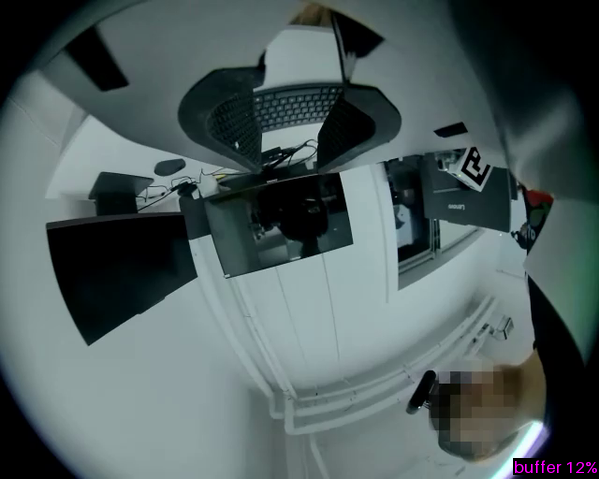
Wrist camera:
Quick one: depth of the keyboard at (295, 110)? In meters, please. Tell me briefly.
Its depth is about 0.277 m.
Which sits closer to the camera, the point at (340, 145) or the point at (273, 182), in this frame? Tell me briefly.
Closer: the point at (340, 145)
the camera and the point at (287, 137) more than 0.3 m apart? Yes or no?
Yes.
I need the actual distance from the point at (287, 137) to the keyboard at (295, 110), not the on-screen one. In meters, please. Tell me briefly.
roughly 0.161 m
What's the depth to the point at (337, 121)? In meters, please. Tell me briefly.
About 0.075 m from the camera.
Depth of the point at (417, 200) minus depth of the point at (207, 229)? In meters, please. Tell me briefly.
The point at (417, 200) is 0.441 m farther back.
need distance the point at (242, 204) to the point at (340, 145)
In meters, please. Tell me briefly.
Roughly 0.541 m.
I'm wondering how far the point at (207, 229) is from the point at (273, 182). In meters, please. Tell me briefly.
I'd say 0.412 m.
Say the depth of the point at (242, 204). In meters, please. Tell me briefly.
Its depth is about 0.554 m.
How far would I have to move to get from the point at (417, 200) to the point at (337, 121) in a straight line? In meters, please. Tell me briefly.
I'd say 1.602 m.
